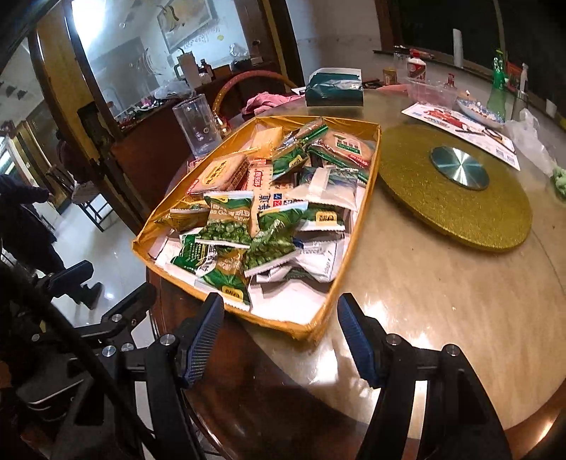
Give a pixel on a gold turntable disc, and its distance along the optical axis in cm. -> 456,188, 23 centimeters
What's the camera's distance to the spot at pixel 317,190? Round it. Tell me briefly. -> About 19 centimeters from the camera.
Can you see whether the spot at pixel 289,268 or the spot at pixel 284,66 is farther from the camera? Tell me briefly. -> The spot at pixel 284,66 is the farther one.
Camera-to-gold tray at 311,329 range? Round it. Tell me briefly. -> Roughly 12 centimeters from the viewpoint.
